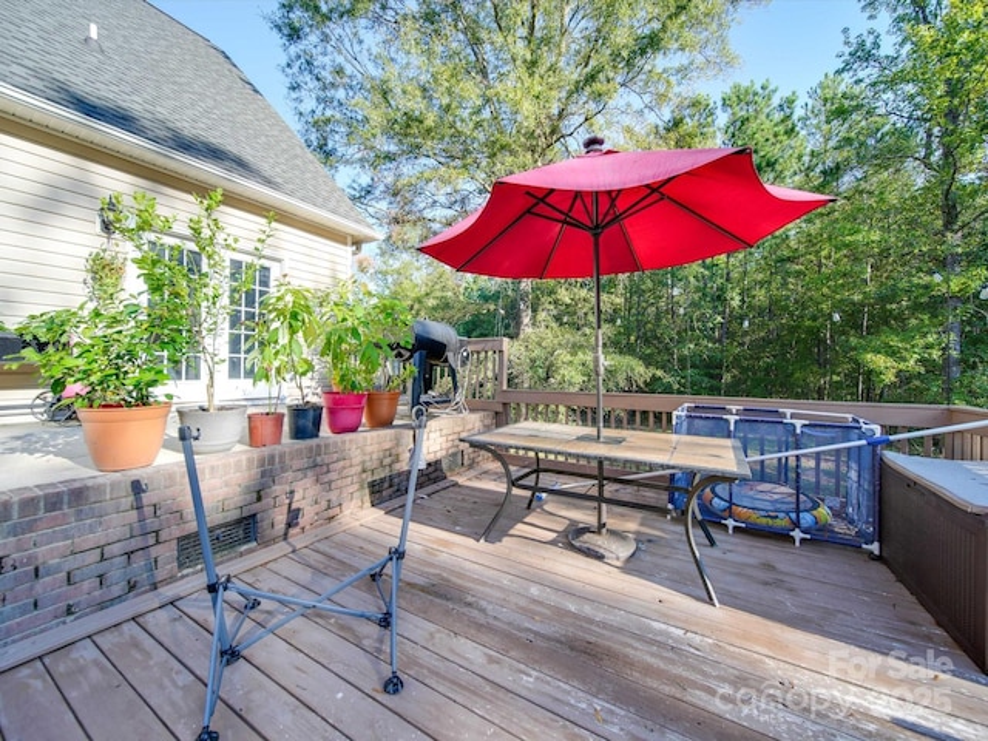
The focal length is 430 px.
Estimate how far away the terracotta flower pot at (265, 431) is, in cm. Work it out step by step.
Opposite edges: (247, 429), (283, 429)
Physical span ≈ 22.6 cm
Apparent span = 283 − 247 = 36 px
Distance = focal length × physical span ÷ apparent span = 430 × 22.6 ÷ 36 = 269.9 cm
